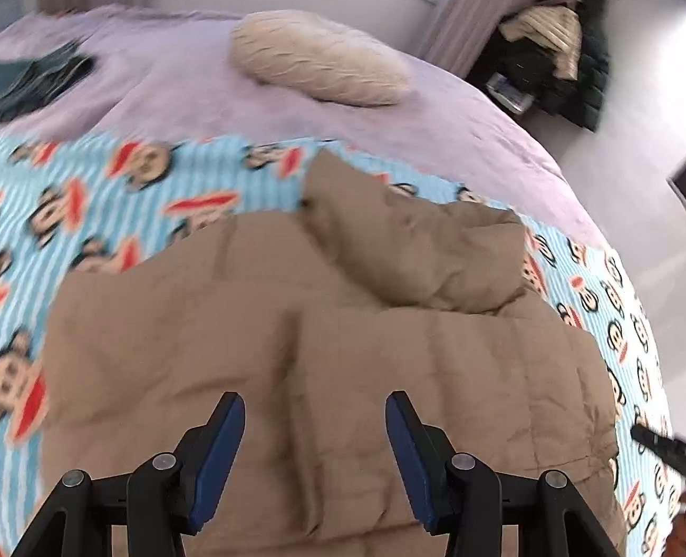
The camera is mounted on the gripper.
Input: How far is the lilac bedspread at pixel column 207, row 102 from me, looking through this camera?
Output: 390 millimetres
Input: Is it the cream pillow at pixel column 318, row 60 or the spot at column 329, row 237 that's farther from the camera?
Output: the cream pillow at pixel column 318, row 60
Input: Would you say the spot at column 328, row 468 lies more than 320 millimetres from where the camera is?
Output: no
Input: Which one is closer to the lens, the tan quilted jacket at pixel column 312, row 323 or the spot at column 293, row 405, in this image?
Output: the spot at column 293, row 405
